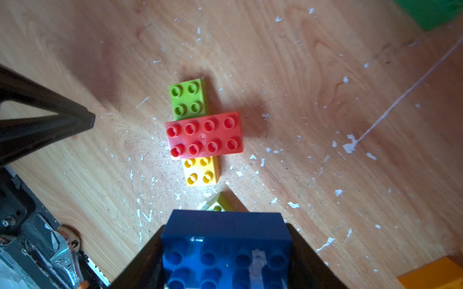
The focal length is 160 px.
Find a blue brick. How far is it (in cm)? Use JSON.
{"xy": [211, 242], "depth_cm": 7.0}
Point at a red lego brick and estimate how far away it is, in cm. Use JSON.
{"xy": [205, 136], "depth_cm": 13.4}
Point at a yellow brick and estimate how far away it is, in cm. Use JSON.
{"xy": [201, 171], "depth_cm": 16.0}
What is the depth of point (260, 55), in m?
0.154
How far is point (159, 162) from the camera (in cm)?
18.8
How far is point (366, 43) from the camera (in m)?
0.139
